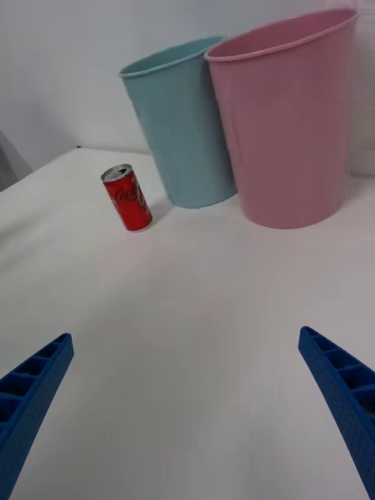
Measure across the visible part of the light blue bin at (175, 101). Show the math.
True size ≈ 26.4 cm
Edges: (168, 48), (211, 203)
Size in pixels = √((211 - 168)² + (203 - 48)²) = 161 px
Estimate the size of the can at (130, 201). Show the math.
True size ≈ 11.0 cm
Edges: (113, 167), (143, 228)
Size in pixels = √((143 - 113)² + (228 - 167)²) = 68 px
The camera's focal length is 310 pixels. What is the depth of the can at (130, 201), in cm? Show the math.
Distance from the camera = focal length × true size / size in pixels = 310 × 11.0 / 68 = 50.1 cm
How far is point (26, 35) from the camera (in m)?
0.790
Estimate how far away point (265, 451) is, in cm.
23.7
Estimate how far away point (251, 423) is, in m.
0.254
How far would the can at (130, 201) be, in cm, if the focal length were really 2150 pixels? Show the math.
Distance from the camera = focal length × true size / size in pixels = 2150 × 11.0 / 68 = 347.8 cm
